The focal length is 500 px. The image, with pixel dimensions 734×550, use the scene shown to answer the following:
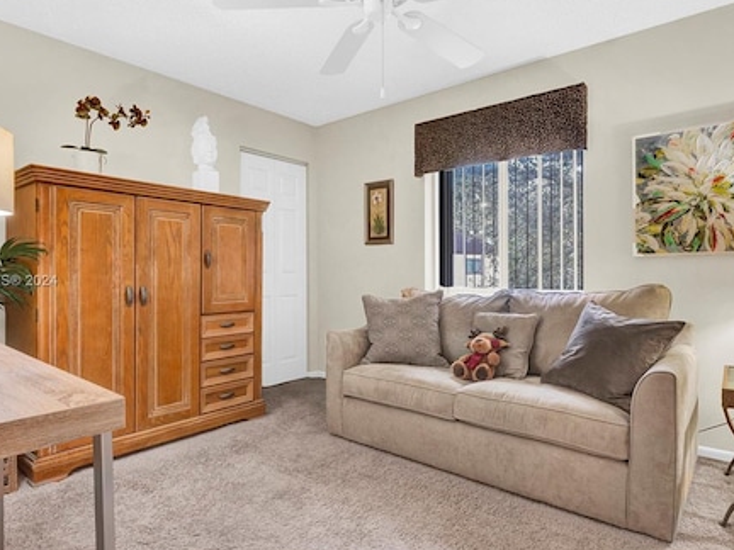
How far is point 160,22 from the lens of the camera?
2.94 meters

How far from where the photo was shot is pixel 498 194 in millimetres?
3658

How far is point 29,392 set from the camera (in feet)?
3.61

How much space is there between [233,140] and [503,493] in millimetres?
3296

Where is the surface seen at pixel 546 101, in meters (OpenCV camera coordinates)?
(1.19, -1.15, 3.28)

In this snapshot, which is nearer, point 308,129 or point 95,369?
point 95,369

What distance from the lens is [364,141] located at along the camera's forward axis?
4.44 m

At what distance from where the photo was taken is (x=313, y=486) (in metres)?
2.36

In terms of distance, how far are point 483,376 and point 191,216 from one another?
198 centimetres

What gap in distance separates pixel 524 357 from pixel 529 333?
5.4 inches

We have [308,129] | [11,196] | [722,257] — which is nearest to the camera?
[11,196]

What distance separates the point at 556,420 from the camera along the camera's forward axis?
2.10m

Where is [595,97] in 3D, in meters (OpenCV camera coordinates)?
(1.45, -1.12, 3.12)

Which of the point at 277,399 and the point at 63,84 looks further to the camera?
the point at 277,399

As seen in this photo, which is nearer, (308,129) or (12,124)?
(12,124)

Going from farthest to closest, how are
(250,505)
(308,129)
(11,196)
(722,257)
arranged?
1. (308,129)
2. (722,257)
3. (250,505)
4. (11,196)

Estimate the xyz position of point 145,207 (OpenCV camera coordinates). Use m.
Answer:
(-1.25, -0.38, 2.89)

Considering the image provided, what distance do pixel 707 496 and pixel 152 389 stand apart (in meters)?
2.90

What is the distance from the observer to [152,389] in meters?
2.90

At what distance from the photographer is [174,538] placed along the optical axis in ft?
6.34

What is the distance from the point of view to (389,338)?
306 cm

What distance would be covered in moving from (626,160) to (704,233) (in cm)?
63

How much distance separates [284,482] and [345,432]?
64 cm
